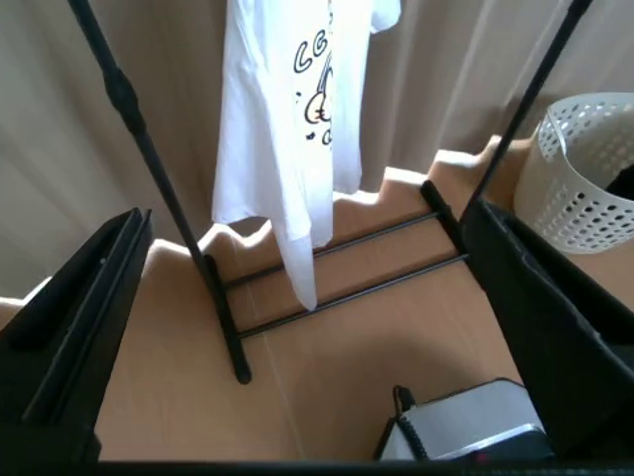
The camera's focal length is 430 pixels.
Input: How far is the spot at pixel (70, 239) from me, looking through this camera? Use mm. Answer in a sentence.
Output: The spot at pixel (70, 239) appears at a camera distance of 1145 millimeters.
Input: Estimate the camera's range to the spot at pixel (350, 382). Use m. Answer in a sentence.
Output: The spot at pixel (350, 382) has a depth from the camera of 1.179 meters.
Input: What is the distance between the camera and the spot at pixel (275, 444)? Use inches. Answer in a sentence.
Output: From where the picture was taken, the spot at pixel (275, 444) is about 43.0 inches away.
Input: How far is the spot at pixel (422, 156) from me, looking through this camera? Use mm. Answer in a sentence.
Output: The spot at pixel (422, 156) appears at a camera distance of 1420 millimeters.
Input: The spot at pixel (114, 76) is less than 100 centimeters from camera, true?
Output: yes
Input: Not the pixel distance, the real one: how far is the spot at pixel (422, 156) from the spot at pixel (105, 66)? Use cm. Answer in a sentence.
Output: In the real scene, the spot at pixel (422, 156) and the spot at pixel (105, 66) are separated by 109.9 centimeters, point to point.
